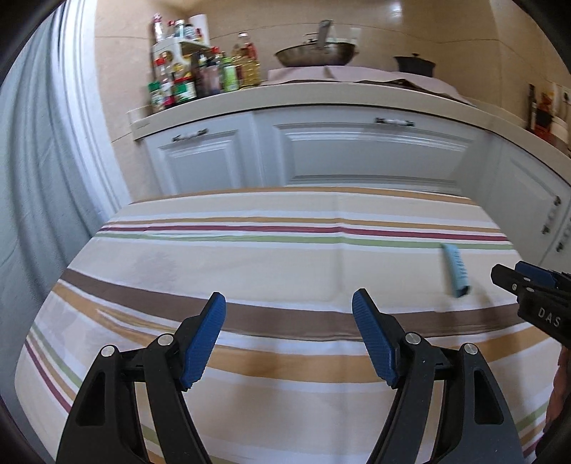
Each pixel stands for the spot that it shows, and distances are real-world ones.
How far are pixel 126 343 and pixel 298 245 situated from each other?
0.223 m

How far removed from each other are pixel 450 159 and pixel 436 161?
60 millimetres

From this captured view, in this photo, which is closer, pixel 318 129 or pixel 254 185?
pixel 318 129

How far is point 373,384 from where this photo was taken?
12.6 centimetres

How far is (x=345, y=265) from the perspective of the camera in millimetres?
223

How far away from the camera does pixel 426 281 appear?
19.3 cm

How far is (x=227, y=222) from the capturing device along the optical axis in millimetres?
305

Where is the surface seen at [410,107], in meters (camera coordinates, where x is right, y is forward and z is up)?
(0.340, 0.459, 0.368)

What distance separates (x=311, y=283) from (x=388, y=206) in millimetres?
187

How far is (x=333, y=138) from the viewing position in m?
0.564

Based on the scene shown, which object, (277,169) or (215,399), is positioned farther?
(277,169)

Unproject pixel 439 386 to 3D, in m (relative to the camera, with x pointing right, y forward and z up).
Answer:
(0.118, 0.111, -0.114)

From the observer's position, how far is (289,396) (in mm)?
127

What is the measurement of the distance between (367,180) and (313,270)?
52.2 centimetres

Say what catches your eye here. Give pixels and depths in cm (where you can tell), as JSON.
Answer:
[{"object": "wok", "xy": [316, 54], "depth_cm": 53.4}, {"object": "dark pot", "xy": [414, 64]}, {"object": "curtain", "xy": [43, 161]}]

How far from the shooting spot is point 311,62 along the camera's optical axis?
1.869 ft

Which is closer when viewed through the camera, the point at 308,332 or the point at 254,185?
the point at 308,332

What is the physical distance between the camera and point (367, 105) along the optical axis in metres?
0.485
